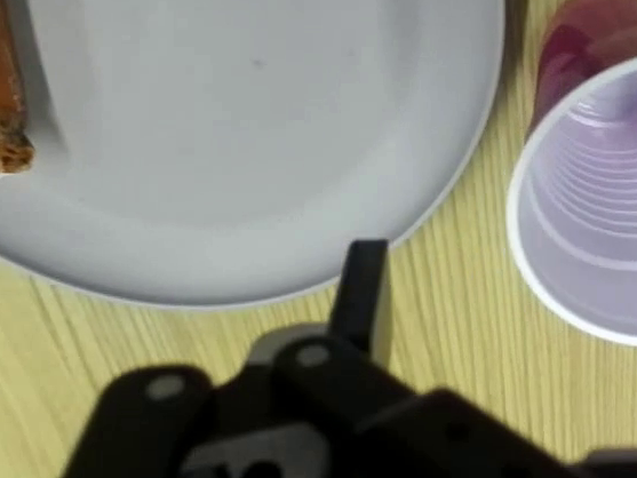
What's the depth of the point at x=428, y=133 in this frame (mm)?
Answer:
332
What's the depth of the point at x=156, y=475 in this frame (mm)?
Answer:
99
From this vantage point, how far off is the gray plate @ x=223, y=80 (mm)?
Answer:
336
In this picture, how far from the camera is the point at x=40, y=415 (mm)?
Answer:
454
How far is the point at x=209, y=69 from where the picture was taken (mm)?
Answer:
334
